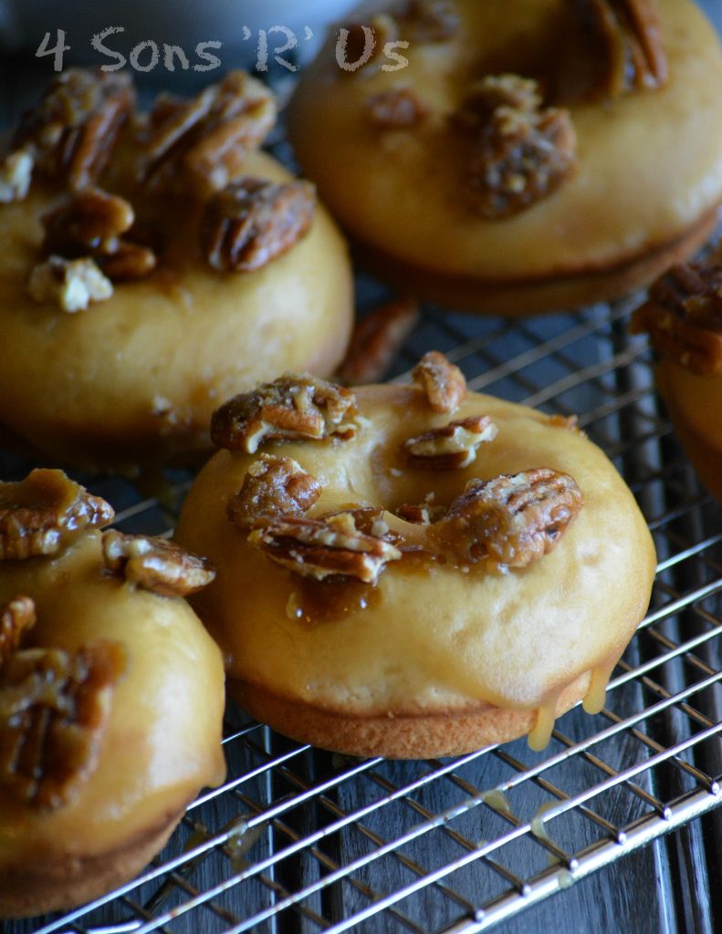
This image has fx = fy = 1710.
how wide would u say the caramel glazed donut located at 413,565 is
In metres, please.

0.084

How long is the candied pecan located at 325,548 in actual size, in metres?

0.027

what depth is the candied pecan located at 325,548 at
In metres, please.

0.297

